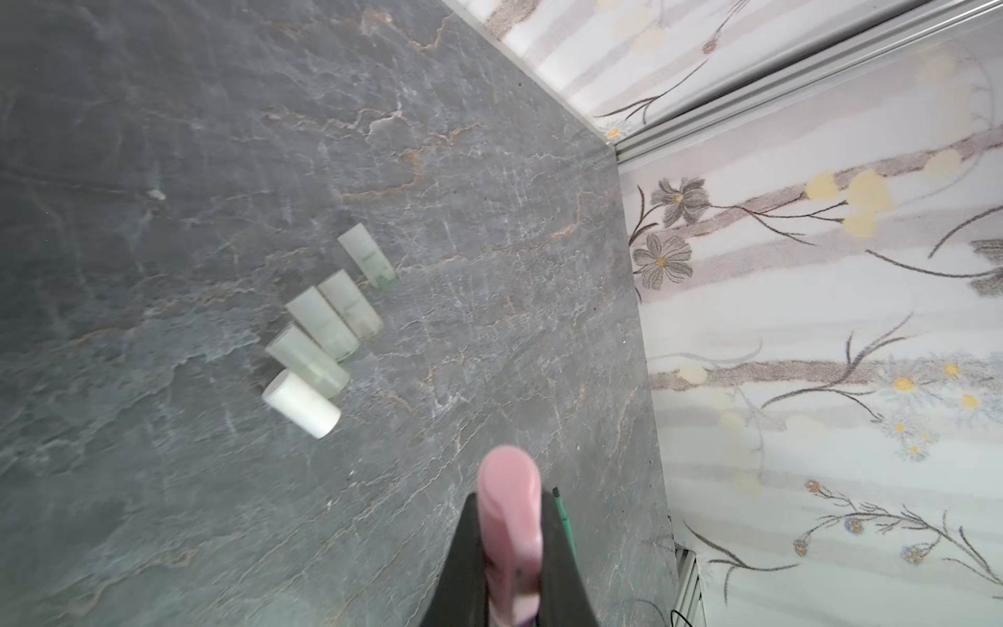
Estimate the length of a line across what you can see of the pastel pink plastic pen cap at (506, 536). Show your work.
Real span ≈ 1.2 cm
Edge pixels: (481, 537), (541, 535)
Apparent span = sqrt((541 - 481)^2 + (537 - 535)^2) = 60 px
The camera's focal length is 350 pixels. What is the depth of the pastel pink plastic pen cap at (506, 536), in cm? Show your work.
Depth = focal length * real span / apparent span = 350 * 1.2 / 60 = 7.0 cm
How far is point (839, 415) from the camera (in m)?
0.530
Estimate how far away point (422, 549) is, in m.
0.212
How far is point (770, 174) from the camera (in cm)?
56.4
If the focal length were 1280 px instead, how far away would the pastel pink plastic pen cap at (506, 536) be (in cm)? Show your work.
Depth = focal length * real span / apparent span = 1280 * 1.2 / 60 = 25.6 cm
